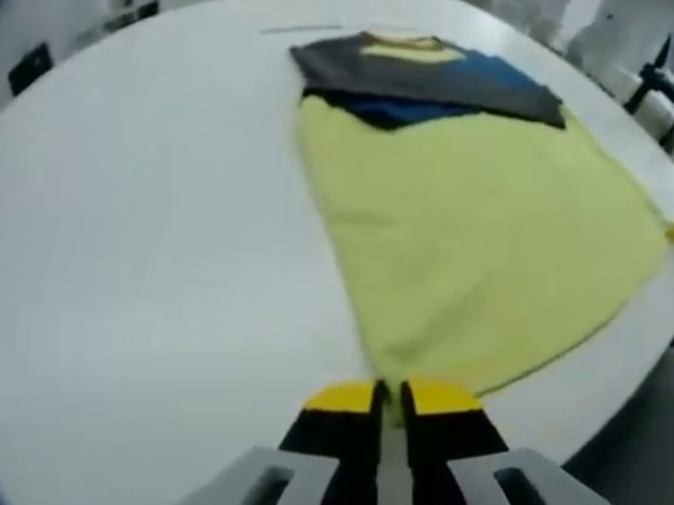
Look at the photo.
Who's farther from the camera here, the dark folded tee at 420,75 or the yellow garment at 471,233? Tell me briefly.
The dark folded tee, I'd say.

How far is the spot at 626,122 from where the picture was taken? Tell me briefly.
Depth: 0.333m.

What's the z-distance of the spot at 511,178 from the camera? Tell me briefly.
Depth: 0.192m.

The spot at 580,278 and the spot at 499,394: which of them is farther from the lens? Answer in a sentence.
The spot at 580,278 is further.

